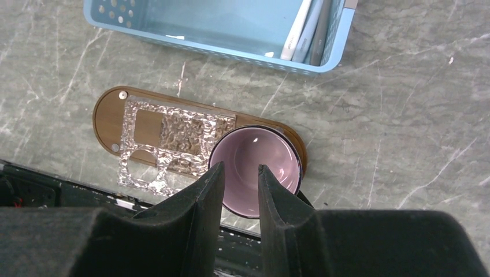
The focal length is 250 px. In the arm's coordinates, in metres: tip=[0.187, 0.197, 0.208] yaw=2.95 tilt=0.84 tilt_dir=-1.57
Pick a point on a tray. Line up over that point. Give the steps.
Tray: pixel (107, 118)
Where the gripper would land: (273, 146)
Offset right in the picture ≈ -0.238 m
Offset up in the picture ≈ 0.036 m
Picture right, in the arm's axes = (cos(yaw), sin(yaw)) = (cos(2.95), sin(2.95)) = (-0.982, 0.190)
Picture up, in the arm's axes = (-sin(yaw), cos(yaw)) = (-0.190, -0.982)
Move = offset right × picture right + offset up × picture up = -0.238 × (-0.982, 0.190) + 0.036 × (-0.190, -0.982) = (0.227, -0.081) m
Goal = tip + move = (0.187, 0.197) + (0.227, -0.081) = (0.414, 0.116) m
Length of the move = √(0.227² + (-0.081)²) = 0.241 m
Lined up before moving (within 0.02 m)? 0.241 ≥ 0.02, so no
